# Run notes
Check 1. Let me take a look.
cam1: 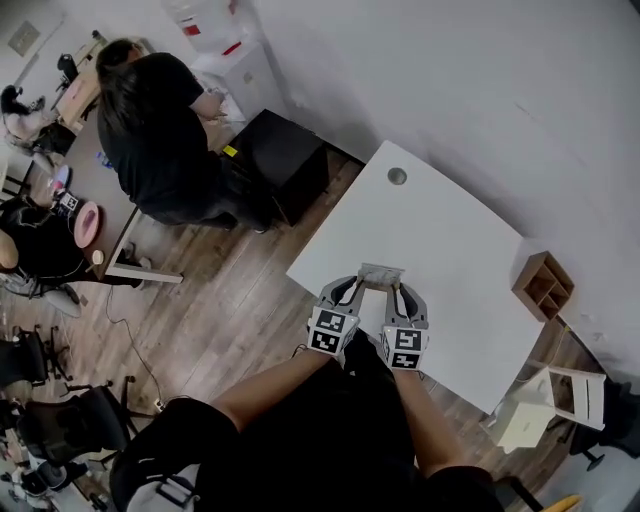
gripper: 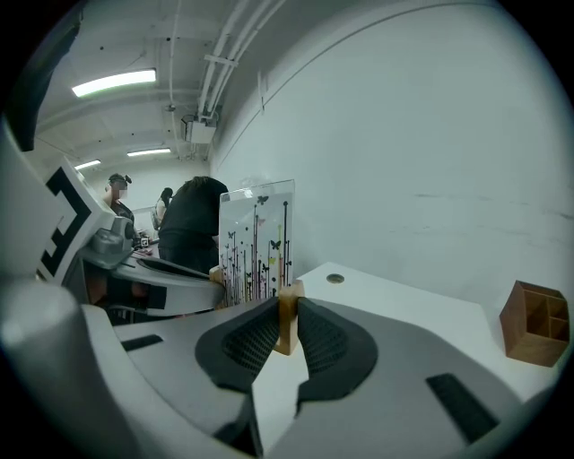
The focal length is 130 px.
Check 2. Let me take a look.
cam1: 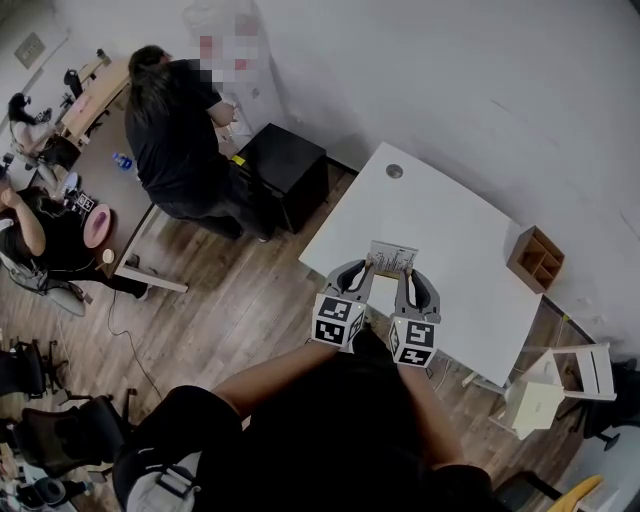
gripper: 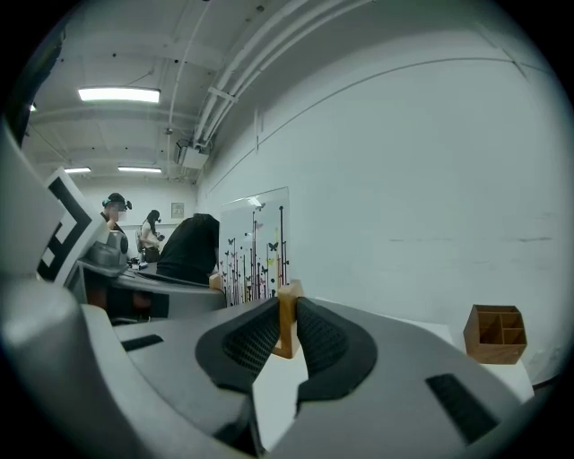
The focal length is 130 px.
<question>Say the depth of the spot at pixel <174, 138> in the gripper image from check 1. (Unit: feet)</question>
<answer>8.6 feet</answer>
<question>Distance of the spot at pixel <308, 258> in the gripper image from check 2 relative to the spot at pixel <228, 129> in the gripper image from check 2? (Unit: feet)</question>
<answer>9.3 feet</answer>
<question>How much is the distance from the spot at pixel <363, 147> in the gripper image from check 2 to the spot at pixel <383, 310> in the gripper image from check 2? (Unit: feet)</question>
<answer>3.1 feet</answer>
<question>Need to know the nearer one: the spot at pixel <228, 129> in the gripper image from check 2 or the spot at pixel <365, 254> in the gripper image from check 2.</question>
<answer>the spot at pixel <365, 254> in the gripper image from check 2</answer>
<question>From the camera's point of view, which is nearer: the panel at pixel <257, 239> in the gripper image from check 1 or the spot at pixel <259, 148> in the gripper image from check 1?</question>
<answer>the panel at pixel <257, 239> in the gripper image from check 1</answer>
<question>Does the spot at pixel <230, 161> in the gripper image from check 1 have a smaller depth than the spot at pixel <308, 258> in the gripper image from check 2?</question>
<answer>no</answer>
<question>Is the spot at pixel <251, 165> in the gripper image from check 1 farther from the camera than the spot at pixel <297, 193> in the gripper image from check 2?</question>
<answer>yes</answer>
